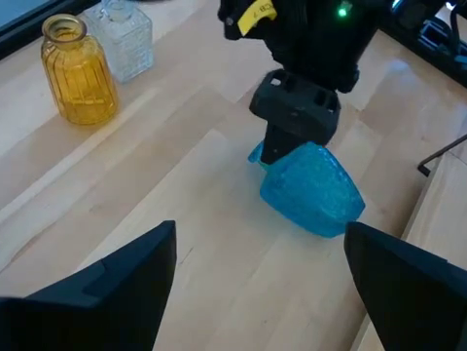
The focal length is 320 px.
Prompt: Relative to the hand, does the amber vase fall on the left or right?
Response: Left

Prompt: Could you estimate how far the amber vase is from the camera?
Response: Approx. 11.1 in

